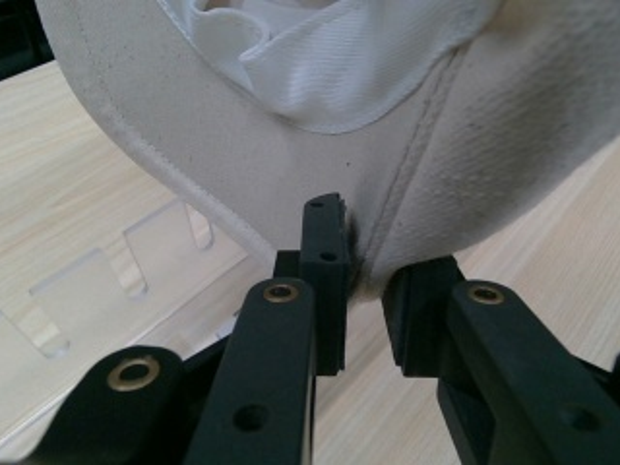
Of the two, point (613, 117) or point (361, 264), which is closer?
point (613, 117)

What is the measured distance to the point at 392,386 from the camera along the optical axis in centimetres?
19.9

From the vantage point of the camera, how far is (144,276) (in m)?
0.196

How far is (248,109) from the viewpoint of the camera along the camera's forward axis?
0.160 metres

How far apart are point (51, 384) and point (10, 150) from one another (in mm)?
195

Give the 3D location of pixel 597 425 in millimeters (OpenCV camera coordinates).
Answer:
(33, 22, 47)

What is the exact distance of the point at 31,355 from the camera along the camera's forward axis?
6.87 inches

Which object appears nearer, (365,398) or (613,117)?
(613,117)

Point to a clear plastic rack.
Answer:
(68, 299)

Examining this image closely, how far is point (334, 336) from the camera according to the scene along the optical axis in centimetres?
8.5

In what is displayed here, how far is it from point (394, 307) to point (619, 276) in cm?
21.3

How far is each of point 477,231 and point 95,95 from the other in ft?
0.527

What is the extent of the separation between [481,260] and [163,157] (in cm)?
17.9

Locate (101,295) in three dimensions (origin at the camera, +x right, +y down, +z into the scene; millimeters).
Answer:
(-88, 27, 183)

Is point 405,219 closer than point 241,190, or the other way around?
point 405,219

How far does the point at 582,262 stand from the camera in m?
0.236

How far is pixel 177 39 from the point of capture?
0.164 m

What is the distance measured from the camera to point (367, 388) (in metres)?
0.199
